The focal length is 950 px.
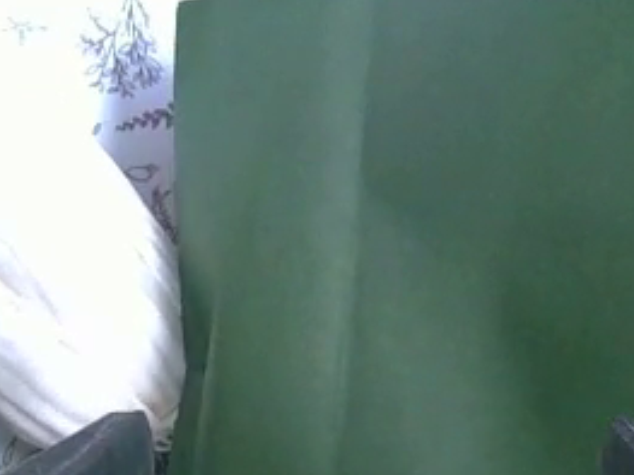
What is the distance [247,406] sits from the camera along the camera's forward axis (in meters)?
0.179

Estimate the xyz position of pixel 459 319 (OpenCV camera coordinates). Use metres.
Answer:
(0.025, 0.014, 0.163)

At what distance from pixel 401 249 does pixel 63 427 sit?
0.287 feet

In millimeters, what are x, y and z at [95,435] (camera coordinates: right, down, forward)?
(-31, 28, 131)

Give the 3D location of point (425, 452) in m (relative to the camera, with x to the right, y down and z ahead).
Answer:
(0.019, 0.037, 0.161)

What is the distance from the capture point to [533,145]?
0.531 ft

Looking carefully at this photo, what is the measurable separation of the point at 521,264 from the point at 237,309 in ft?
0.186

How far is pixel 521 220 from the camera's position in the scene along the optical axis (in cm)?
16.0

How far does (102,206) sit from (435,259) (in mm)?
82

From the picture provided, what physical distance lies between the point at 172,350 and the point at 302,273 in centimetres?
5.4

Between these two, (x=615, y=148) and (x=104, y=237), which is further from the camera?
(x=104, y=237)

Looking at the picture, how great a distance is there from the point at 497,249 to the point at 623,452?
4.3 centimetres

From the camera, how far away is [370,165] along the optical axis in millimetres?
175

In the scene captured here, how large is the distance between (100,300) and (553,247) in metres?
0.099

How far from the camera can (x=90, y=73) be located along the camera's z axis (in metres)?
0.251

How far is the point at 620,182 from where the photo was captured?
6.05 inches

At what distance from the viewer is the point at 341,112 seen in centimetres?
18.1

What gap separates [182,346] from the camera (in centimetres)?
21.6

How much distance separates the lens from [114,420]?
5.50 inches
